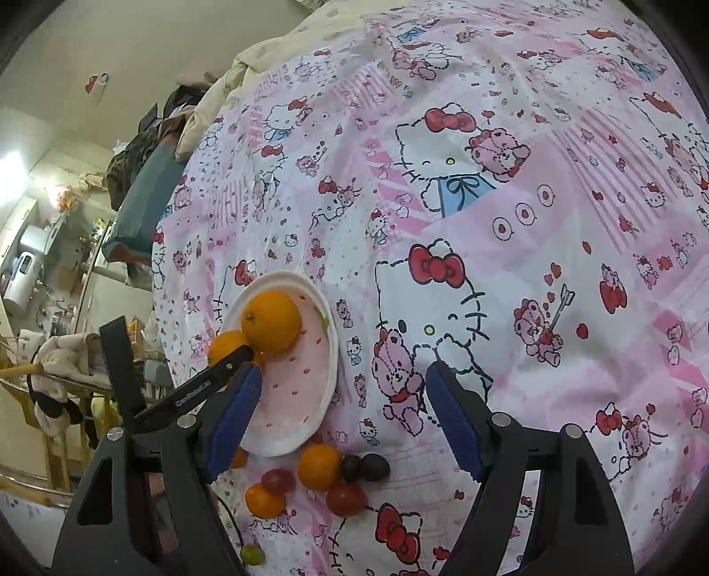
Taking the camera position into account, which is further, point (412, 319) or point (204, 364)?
point (204, 364)

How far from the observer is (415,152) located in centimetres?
23.8

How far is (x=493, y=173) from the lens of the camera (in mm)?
181

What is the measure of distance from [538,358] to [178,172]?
0.87 m

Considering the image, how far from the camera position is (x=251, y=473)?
0.853 feet

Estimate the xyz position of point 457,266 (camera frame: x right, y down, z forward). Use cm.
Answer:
(8.3, -2.1, 18.6)

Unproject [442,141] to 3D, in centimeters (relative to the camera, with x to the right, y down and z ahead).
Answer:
(9.4, -14.7, 21.9)

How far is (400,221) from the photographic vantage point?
0.22 meters

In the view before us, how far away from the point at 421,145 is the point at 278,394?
0.30 m

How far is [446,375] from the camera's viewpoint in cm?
9.7

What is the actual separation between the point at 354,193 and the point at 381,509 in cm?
30.1

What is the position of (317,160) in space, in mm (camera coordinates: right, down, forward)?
(-36, -186, 346)

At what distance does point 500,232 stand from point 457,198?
0.05 m

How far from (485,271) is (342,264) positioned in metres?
0.14

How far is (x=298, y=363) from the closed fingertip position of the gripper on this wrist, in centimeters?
15.7

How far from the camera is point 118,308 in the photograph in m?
1.90

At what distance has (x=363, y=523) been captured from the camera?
16.8 centimetres

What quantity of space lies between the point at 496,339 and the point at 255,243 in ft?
1.06

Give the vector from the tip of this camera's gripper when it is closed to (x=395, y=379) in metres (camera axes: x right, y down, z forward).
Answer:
(0.036, 0.023, 0.057)

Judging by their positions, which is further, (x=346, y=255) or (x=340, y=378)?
(x=346, y=255)

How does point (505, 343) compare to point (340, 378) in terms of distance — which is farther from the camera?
point (340, 378)

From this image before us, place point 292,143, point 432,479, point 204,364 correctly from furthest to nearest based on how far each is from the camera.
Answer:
point 292,143 > point 204,364 > point 432,479

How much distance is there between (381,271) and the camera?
0.723ft

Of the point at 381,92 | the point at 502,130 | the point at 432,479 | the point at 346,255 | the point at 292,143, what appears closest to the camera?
the point at 432,479

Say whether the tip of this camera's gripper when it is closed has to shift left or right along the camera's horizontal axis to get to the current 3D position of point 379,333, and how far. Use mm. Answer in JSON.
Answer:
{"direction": "right", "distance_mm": 26}

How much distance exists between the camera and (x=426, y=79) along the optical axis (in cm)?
23.5

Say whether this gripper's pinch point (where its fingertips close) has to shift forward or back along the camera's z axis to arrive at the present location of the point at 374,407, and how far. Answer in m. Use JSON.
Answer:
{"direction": "forward", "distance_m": 0.064}
